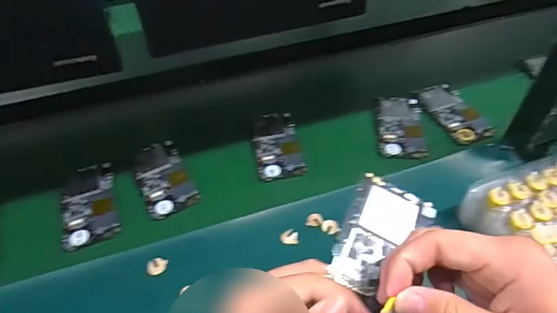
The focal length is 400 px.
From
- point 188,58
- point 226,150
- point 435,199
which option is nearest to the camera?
point 435,199

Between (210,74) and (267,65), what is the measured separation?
0.348 ft

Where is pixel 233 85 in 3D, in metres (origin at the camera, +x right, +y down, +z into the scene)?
(-0.081, -0.127, 0.715)

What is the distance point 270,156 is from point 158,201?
0.523 feet

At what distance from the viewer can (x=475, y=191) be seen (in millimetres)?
434

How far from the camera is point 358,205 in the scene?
12.44 inches

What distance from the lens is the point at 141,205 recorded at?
50.0 centimetres

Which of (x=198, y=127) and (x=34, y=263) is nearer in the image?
(x=34, y=263)

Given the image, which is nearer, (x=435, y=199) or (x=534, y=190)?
(x=534, y=190)

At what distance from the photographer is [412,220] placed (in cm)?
31.7

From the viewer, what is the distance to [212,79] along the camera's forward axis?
69.4 cm

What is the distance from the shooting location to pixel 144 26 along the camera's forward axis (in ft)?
1.96

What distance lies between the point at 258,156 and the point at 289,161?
46 mm

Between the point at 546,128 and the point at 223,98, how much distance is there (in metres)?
0.49

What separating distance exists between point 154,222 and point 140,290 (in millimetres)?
82

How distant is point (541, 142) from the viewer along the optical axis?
1.623ft

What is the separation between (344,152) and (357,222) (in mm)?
259

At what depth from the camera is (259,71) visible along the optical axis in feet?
2.36

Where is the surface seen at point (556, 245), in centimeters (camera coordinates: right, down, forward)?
(26.8, 8.6, 38.2)

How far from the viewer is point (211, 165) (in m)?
0.53

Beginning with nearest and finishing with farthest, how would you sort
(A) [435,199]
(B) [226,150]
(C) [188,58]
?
(A) [435,199]
(B) [226,150]
(C) [188,58]

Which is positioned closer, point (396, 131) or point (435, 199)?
point (435, 199)

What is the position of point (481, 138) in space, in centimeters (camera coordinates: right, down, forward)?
(28.8, -2.6, 56.3)
